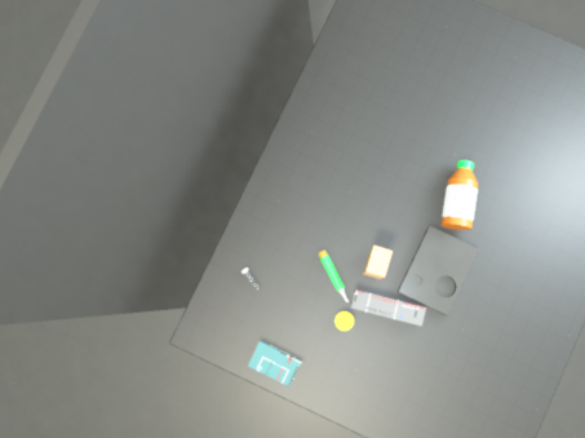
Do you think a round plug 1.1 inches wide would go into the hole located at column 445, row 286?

yes

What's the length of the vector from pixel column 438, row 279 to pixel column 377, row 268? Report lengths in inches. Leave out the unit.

6.6

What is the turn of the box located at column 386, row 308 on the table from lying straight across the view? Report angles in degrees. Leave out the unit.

15

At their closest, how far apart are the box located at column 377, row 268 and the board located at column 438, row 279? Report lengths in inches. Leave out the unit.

1.6

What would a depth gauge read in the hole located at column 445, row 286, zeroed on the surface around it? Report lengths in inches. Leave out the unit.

0.5

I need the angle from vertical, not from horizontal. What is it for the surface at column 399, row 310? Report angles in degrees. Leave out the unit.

90

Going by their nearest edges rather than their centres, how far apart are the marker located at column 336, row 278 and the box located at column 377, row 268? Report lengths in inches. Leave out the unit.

1.8

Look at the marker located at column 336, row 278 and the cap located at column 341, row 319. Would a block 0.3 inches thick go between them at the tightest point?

yes

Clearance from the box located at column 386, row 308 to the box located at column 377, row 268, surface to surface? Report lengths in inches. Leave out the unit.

1.3

